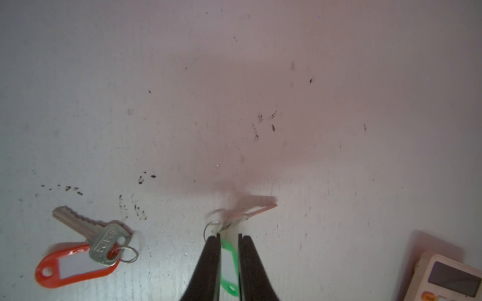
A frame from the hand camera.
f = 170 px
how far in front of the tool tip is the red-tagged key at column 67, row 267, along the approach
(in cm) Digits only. 0.8
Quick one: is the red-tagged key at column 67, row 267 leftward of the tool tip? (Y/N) Y
